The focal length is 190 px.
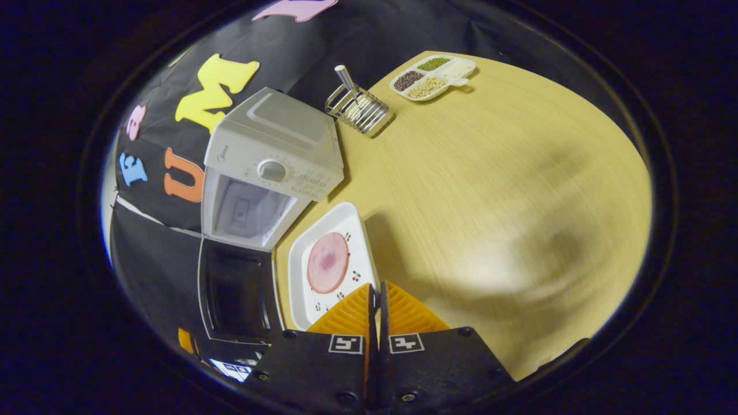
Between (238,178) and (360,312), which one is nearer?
(360,312)

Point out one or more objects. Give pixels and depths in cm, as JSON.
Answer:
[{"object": "plate", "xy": [300, 271], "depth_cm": 25.5}]

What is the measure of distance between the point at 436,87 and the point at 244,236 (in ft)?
2.020

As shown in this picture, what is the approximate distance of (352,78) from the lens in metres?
0.457

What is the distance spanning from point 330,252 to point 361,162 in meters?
0.191

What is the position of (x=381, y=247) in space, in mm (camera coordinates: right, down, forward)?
(13, 52, 233)

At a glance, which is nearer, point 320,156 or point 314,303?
point 314,303

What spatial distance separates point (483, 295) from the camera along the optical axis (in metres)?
0.130

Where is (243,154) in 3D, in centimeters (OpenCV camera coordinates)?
(-18.8, -9.6, 20.8)

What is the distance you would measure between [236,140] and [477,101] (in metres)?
0.341

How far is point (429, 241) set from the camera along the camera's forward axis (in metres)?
0.190

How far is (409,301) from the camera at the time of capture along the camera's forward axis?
0.107 m

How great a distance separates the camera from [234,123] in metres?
0.173

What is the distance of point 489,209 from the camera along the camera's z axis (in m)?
0.153

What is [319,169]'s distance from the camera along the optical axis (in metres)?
0.284

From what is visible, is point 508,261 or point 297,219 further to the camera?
point 297,219

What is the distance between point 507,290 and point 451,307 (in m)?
0.059

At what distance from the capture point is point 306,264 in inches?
10.06
